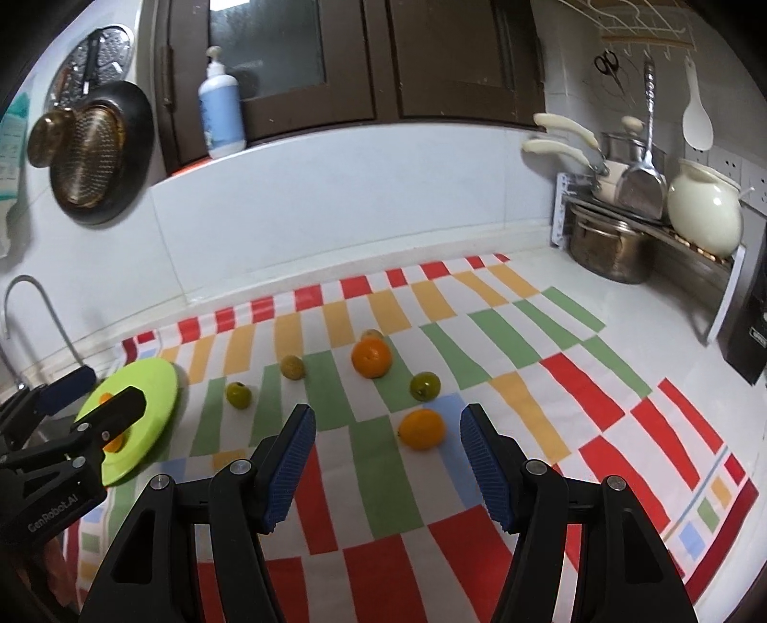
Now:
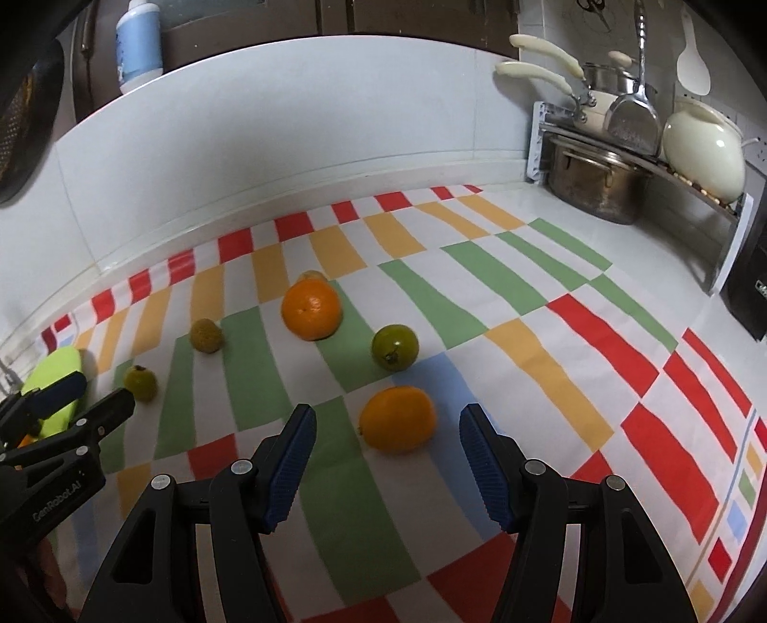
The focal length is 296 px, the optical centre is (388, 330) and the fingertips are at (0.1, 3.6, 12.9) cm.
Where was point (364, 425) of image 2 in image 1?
[401, 431]
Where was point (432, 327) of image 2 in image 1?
[452, 374]
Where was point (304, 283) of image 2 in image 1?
[368, 339]
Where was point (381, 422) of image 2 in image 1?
[411, 428]
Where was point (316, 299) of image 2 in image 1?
[376, 351]
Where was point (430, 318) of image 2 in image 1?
[452, 368]
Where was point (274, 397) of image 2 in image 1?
[343, 412]
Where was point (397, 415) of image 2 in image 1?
[420, 424]
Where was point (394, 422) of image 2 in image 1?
[419, 428]
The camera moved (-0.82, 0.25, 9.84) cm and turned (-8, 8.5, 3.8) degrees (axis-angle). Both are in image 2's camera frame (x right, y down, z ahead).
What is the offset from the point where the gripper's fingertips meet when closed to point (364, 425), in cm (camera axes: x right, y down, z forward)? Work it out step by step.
In image 1: (401, 431)
Lens distortion: too large to triangulate
Depth by eye ≈ 13.6 cm
Right of the camera ≈ -1.2 cm
Down from the camera ≈ 4.6 cm
Offset = (right, down, depth) - fingertips = (-1.2, 4.6, 13.6) - (0.1, 3.6, 12.9) = (-1.3, 1.0, 0.7) cm
Between the fingers? maybe
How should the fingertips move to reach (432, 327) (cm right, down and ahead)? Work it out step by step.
In image 1: (452, 374)
Lens distortion: too large to triangulate
Depth by eye ≈ 20.6 cm
Right of the camera = (x - centre x) × depth / focal length = (432 - 388) × 20.6 / 296 = 3.1 cm
Down from the camera = (y - centre y) × depth / focal length = (327 - 330) × 20.6 / 296 = -0.2 cm
Offset = (right, down, depth) - fingertips = (3.1, -0.2, 20.6) - (0.1, 3.6, 12.9) = (3.0, -3.8, 7.7) cm
Between the fingers? no
